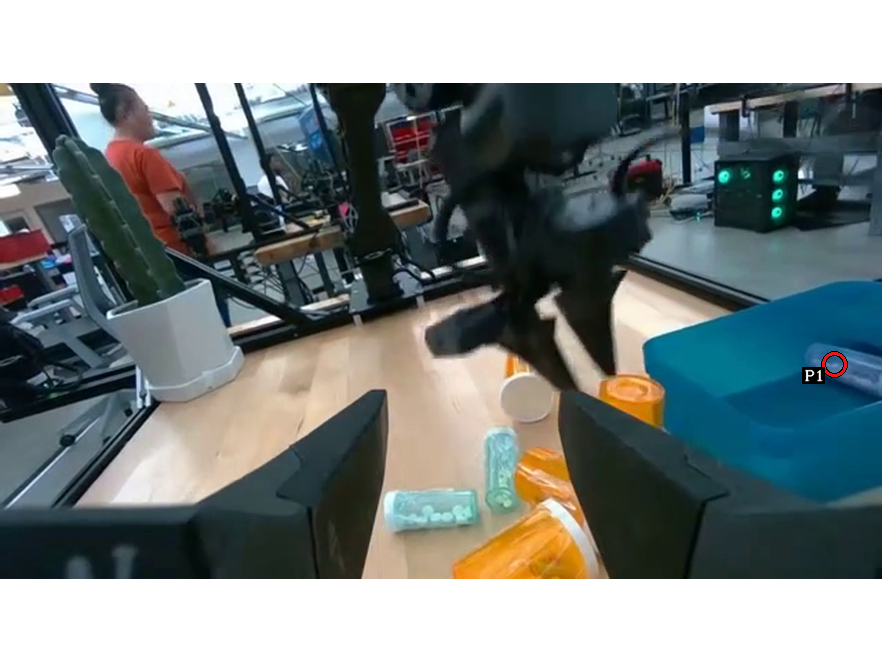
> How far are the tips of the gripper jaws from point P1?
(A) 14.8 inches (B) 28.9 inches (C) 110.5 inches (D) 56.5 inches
A
